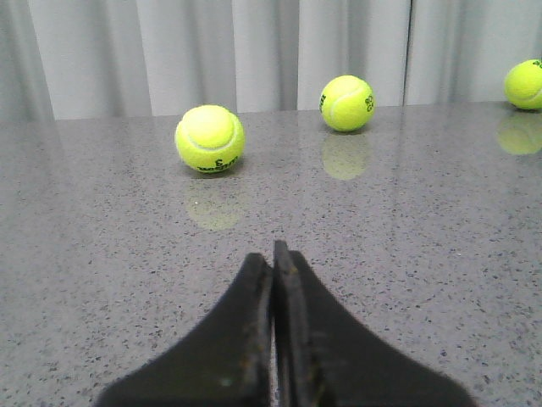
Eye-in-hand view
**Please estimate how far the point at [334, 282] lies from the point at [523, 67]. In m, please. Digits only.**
0.479

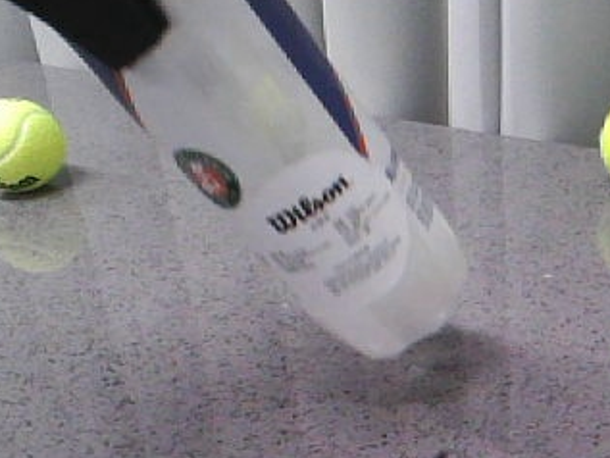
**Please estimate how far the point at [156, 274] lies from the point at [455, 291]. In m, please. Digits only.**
0.233

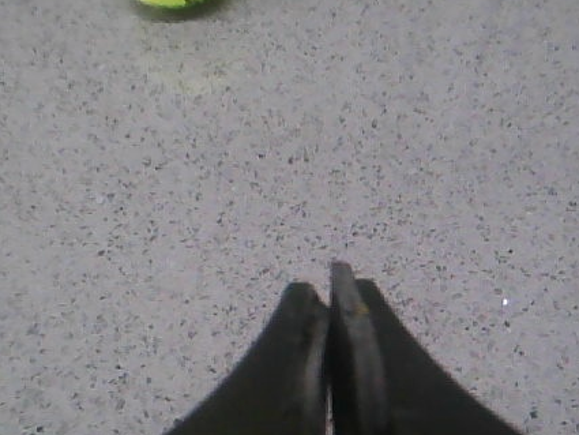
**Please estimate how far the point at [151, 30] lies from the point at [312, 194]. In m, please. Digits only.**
0.151

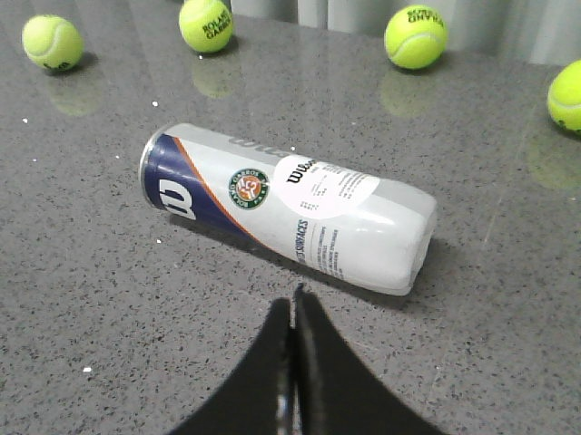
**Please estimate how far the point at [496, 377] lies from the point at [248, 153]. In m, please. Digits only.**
0.211

